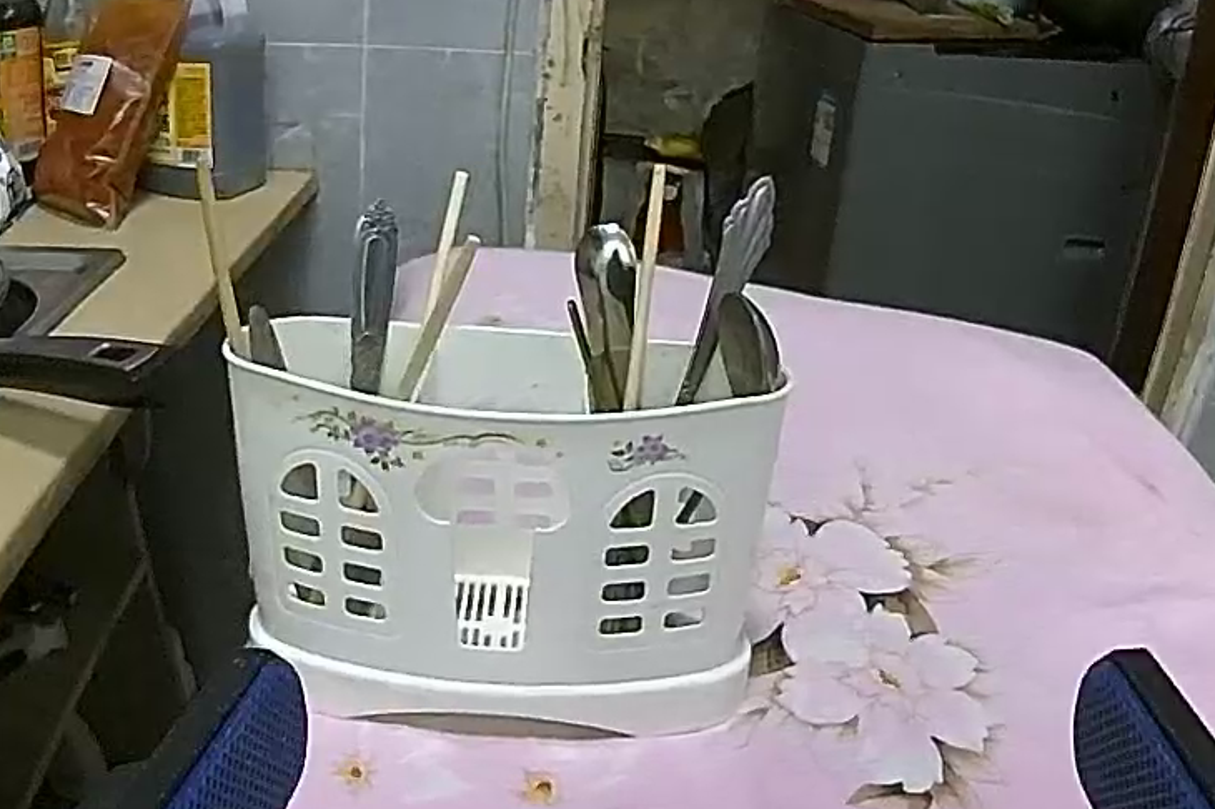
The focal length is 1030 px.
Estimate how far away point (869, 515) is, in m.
0.495
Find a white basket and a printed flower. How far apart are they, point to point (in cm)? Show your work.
White basket: at (485, 548), depth ≈ 31.6 cm
Printed flower: at (872, 674), depth ≈ 39.2 cm
Gap across the image ≈ 15.3 cm
Depth gap = 39.2 − 31.6 = 7.6 cm
Straight-line distance = √(gap across the image² + depth gap²) = √(15.3² + 7.6²) = 17.1 cm
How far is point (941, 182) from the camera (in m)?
1.336
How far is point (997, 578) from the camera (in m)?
0.459
